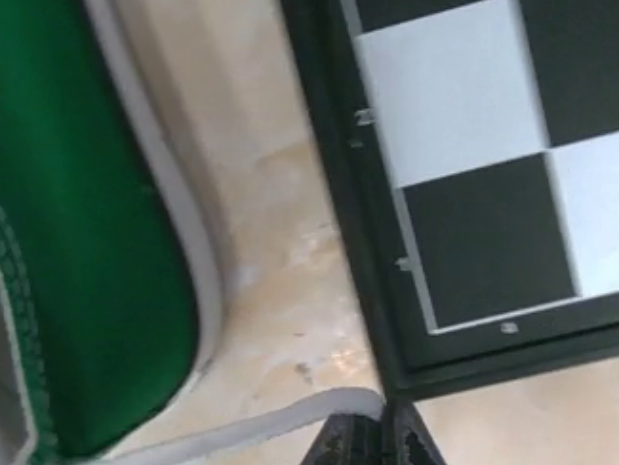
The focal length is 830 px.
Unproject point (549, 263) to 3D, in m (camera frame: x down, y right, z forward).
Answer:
(0.007, 0.057, 0.189)

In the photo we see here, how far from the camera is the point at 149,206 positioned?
0.642 feet

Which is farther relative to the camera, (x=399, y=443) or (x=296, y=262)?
(x=296, y=262)

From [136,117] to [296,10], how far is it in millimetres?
46

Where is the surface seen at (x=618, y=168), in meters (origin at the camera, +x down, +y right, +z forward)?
(-0.015, 0.071, 0.184)

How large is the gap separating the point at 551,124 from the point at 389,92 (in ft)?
0.124

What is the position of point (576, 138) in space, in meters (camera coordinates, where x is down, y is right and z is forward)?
(-0.022, 0.061, 0.185)

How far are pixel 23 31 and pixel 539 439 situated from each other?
16.0 centimetres

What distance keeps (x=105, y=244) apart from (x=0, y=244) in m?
0.021

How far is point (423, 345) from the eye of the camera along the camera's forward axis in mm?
197

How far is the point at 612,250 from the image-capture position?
0.611 ft

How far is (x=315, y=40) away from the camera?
0.637ft

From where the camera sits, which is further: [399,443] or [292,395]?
[292,395]

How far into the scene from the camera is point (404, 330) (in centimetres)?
19.8

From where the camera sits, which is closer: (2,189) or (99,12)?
(2,189)

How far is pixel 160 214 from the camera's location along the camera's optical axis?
0.198 meters

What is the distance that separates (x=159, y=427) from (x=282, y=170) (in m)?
0.081

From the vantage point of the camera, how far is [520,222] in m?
0.190

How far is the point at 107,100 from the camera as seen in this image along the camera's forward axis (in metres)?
0.197

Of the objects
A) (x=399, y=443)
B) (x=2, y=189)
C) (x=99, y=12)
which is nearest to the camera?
(x=399, y=443)

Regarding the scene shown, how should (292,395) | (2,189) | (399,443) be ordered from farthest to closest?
(292,395) → (2,189) → (399,443)

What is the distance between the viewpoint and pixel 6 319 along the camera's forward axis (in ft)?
0.553

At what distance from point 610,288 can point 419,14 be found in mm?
77
